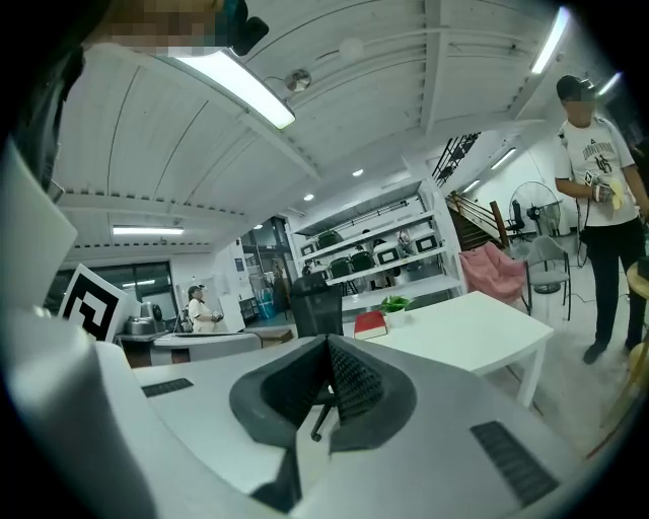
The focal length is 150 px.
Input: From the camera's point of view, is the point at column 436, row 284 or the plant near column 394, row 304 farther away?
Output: The point at column 436, row 284.
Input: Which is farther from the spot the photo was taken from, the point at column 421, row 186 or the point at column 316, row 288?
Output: The point at column 421, row 186.
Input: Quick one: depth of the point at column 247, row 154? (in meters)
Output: About 1.63 metres.
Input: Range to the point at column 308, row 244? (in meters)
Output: About 2.21 metres.
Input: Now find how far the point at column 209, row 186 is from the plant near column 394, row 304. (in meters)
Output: About 2.78 metres.
